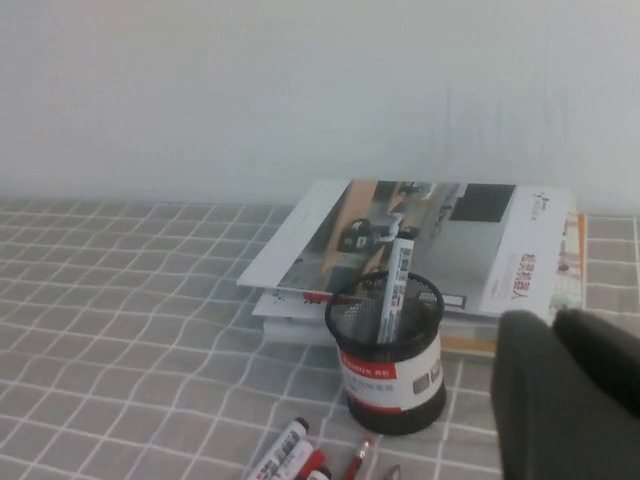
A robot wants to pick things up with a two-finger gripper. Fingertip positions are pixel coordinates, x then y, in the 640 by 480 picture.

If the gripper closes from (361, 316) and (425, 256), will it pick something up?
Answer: No

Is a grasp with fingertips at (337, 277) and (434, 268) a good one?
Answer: Yes

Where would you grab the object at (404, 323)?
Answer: [[344, 279], [451, 290]]

